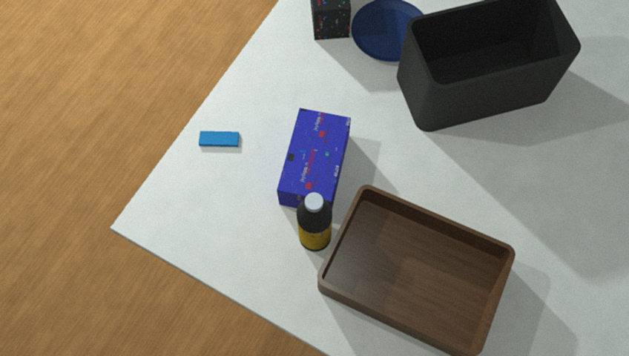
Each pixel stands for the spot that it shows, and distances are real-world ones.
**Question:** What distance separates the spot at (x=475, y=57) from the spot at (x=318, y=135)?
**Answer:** 420 millimetres

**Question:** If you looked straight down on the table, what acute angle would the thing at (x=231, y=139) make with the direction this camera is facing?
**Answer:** 87 deg

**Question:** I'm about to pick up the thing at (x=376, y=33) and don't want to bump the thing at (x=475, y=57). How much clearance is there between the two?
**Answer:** 5 millimetres

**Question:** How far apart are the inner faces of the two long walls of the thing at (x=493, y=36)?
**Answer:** 154 millimetres

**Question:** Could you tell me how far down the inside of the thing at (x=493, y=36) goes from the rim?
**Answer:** 158 millimetres

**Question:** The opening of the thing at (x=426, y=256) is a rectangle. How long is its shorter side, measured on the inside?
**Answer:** 194 millimetres

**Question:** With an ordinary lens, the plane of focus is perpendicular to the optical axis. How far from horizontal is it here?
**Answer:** 24 deg

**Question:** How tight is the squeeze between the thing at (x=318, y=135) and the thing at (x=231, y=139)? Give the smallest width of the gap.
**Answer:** 115 millimetres

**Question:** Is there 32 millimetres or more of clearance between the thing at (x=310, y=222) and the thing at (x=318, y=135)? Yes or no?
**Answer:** no

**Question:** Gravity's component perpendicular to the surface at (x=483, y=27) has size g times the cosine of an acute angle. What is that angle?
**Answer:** 90 deg

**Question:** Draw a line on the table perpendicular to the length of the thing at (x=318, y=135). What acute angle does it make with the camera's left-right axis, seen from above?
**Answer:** 14 deg

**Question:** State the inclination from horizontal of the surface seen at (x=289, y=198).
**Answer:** 90 deg

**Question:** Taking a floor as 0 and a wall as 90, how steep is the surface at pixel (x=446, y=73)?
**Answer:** 0 deg

